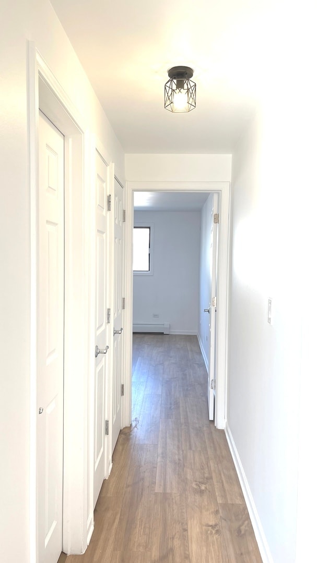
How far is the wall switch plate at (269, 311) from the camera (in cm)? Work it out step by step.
Edges: (269, 298), (269, 324)
Real span ≈ 12.1 cm
Apparent span = 324 - 298 = 26 px
Focal length ≈ 400 px
Distance = focal length × real span / apparent span = 400 × 12.1 / 26 = 186.2 cm
